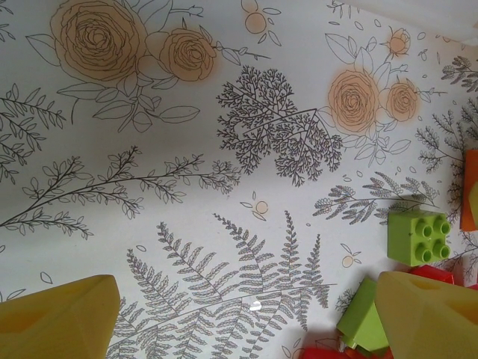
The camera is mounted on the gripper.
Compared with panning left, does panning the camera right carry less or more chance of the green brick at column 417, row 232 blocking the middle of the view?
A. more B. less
A

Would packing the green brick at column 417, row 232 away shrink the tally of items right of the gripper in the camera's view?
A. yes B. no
A

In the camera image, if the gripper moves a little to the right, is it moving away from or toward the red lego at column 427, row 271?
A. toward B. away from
A

